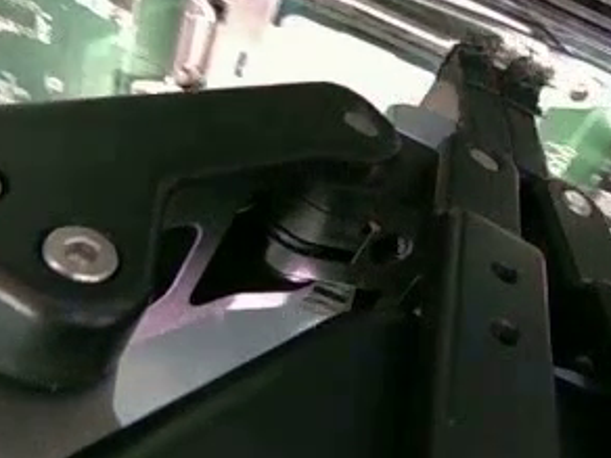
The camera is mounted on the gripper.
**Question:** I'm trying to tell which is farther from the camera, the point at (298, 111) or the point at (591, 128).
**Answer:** point at (591, 128)

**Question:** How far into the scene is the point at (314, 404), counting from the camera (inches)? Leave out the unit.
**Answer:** 3.0

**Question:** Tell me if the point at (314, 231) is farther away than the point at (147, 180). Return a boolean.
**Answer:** true

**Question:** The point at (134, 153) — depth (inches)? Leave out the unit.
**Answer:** 3.5

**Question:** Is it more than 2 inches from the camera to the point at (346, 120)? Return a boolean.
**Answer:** true

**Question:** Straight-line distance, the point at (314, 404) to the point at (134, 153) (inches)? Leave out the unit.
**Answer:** 1.3

